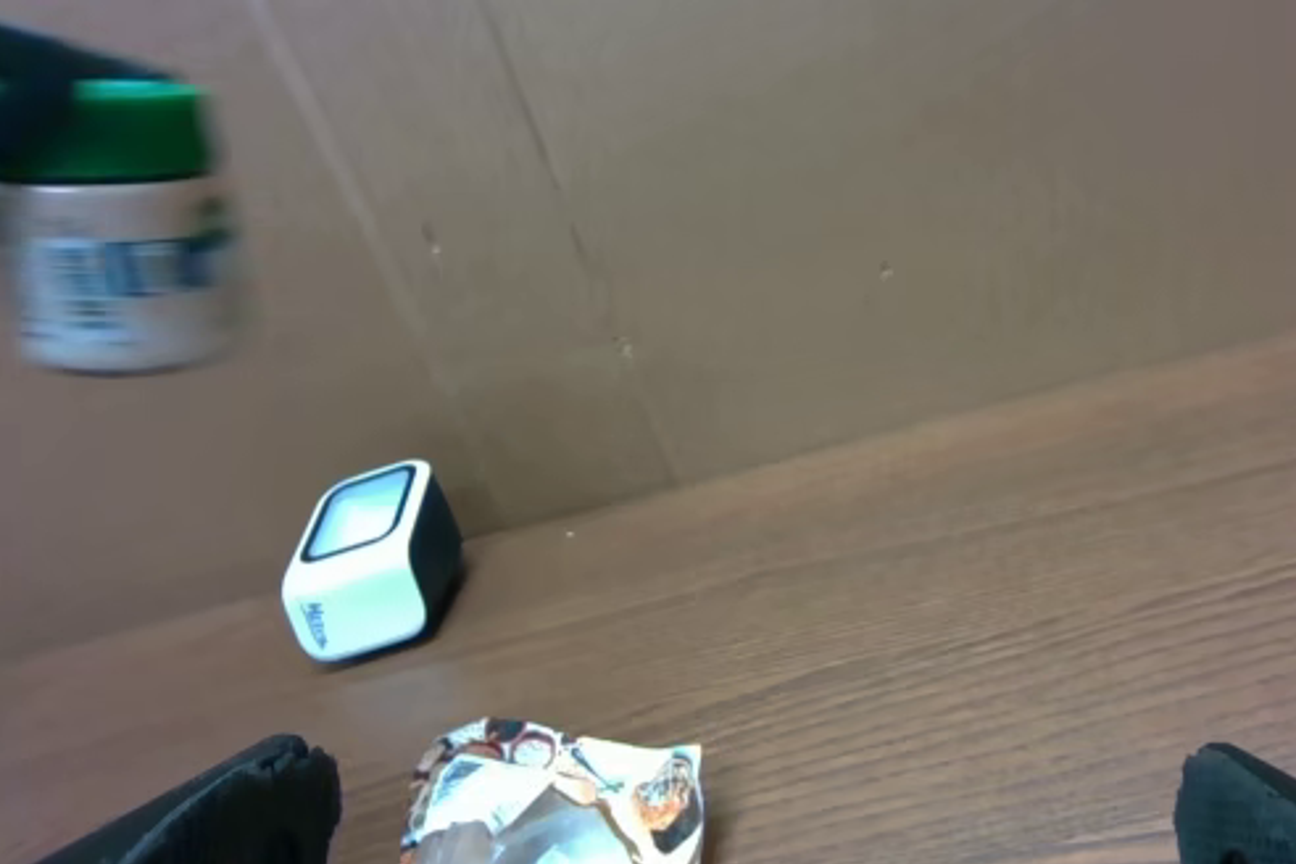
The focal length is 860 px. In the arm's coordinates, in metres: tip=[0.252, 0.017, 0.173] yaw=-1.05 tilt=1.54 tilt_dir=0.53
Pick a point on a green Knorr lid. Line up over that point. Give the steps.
Green Knorr lid: pixel (127, 140)
Going straight down, the gripper lands: below the image
Error right in the image ≈ -0.162 m
Error up in the image ≈ 0.188 m
Image right, in the arm's axes = (cos(yaw), sin(yaw)) = (cos(-1.05), sin(-1.05)) = (0.498, -0.867)
Image up, in the arm's axes = (-sin(yaw), cos(yaw)) = (0.867, 0.498)
Move = error right · image right + error up · image up = -0.162 · (0.498, -0.867) + 0.188 · (0.867, 0.498) = (0.082, 0.234) m
Target = tip + move = (0.252, 0.017) + (0.082, 0.234) = (0.334, 0.251) m
Distance to move = √(0.082² + 0.234²) = 0.248 m
Lined up already (within 0.02 m)? 0.248 ≥ 0.02, so no
